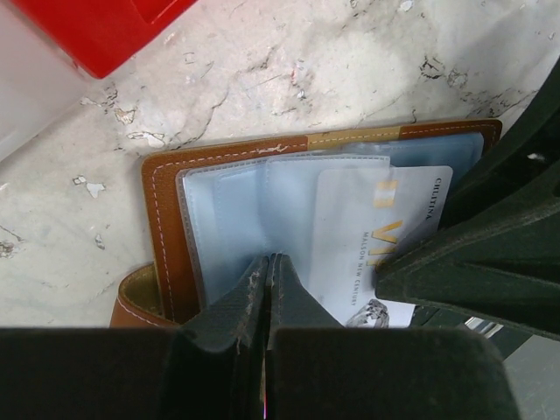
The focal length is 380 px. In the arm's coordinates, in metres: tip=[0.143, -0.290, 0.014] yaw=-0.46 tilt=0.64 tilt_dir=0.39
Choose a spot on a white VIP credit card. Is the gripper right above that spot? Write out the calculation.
White VIP credit card: pixel (378, 205)
Where the gripper would land: (265, 255)
Gap right in the picture ≈ 0.040 m
Gap up in the picture ≈ 0.022 m
Picture right, in the arm's axes = (cos(yaw), sin(yaw)) = (cos(-0.46), sin(-0.46)) = (0.896, -0.444)
Picture up, in the arm's axes = (-sin(yaw), cos(yaw)) = (0.444, 0.896)
Move = gap right · picture right + gap up · picture up = 0.040 · (0.896, -0.444) + 0.022 · (0.444, 0.896) = (0.046, 0.002) m
Goal = tip + move = (0.143, -0.290) + (0.046, 0.002) = (0.189, -0.288) m
Distance to move = √(0.046² + 0.002²) = 0.046 m
Lined up (within 0.02 m)? 0.046 ≥ 0.02, so no
